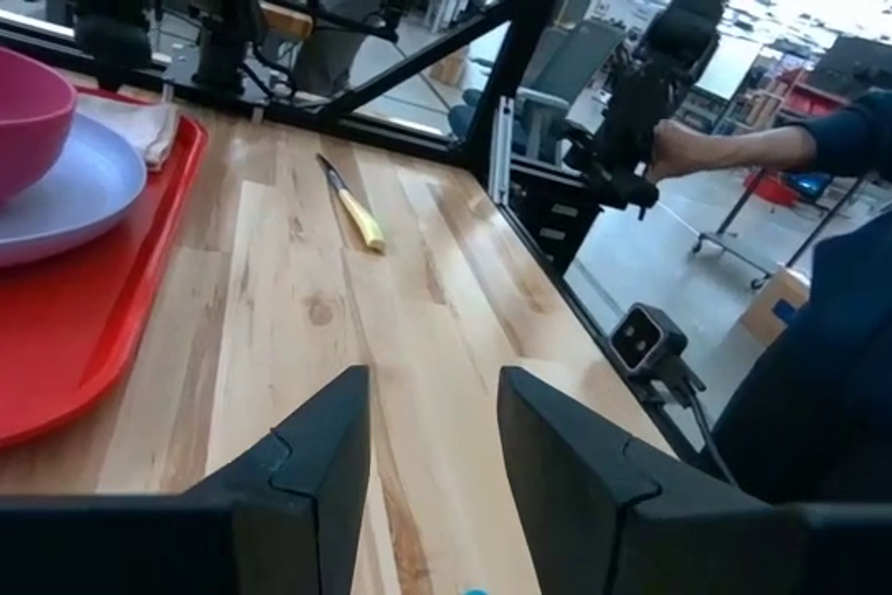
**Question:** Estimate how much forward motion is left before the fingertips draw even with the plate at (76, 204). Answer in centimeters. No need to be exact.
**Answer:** 27 cm

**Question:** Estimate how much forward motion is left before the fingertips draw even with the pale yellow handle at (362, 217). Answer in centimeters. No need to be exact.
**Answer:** 41 cm

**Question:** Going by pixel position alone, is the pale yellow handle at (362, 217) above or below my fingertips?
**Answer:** Above

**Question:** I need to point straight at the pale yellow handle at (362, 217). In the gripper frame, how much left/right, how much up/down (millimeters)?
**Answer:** 42 mm to the left, 43 mm down

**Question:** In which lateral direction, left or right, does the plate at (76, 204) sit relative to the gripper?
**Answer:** Left

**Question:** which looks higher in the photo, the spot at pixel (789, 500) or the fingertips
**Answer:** The fingertips

